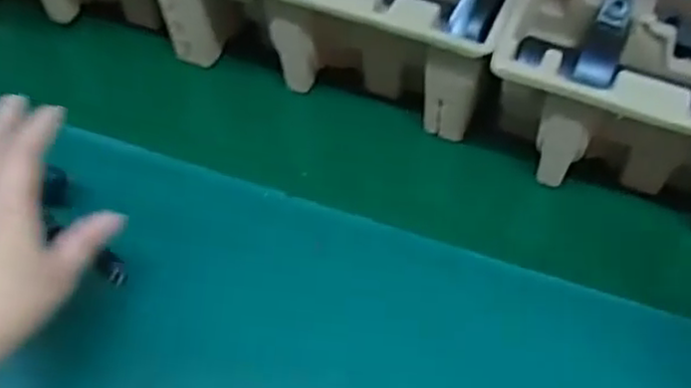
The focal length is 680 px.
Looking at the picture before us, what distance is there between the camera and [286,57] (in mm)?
566

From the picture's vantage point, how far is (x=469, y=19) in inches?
20.21

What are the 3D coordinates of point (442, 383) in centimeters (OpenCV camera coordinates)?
(6.4, 12.3, 42.9)

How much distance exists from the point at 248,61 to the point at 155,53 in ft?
0.292

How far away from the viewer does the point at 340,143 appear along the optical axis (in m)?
0.630

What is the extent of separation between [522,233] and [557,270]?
4.5 cm

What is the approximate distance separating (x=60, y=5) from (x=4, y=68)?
0.088 metres

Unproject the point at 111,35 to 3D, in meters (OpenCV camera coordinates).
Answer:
(-0.210, -0.142, 0.657)

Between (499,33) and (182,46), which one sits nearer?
(499,33)

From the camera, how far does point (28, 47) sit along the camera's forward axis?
66.8cm

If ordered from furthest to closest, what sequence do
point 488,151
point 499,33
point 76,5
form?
point 76,5
point 488,151
point 499,33

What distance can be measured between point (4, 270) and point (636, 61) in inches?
17.35

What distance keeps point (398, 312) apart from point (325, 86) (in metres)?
0.237

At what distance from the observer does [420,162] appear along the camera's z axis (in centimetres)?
61.6

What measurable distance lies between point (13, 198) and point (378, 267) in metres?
0.228

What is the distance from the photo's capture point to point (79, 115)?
2.215ft

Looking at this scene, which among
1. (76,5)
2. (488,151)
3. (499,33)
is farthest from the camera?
(76,5)

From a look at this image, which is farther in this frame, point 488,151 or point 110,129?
point 110,129

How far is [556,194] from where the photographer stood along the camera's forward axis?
558 mm

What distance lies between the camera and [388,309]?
0.461 m

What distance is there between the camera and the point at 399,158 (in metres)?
0.623

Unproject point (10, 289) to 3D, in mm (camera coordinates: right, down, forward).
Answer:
(-174, 51, 373)
